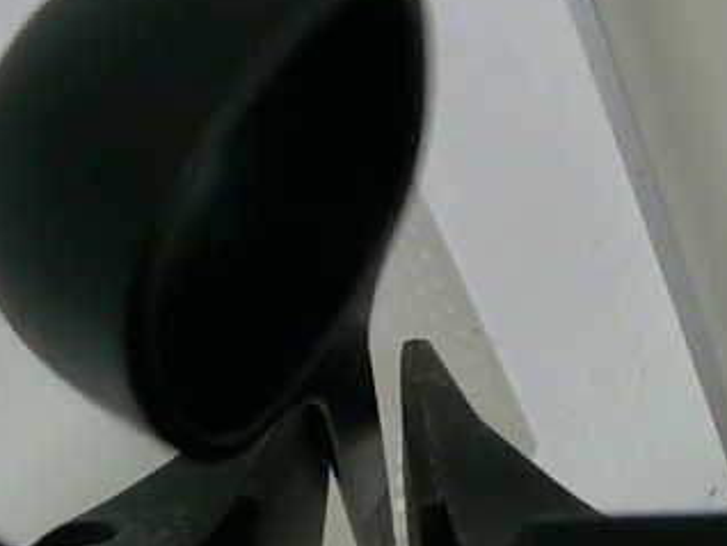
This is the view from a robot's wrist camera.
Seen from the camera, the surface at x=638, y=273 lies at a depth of 44.0 cm.
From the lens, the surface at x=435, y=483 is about 8.7 cm away.
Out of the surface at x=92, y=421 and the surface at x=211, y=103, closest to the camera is the surface at x=211, y=103.
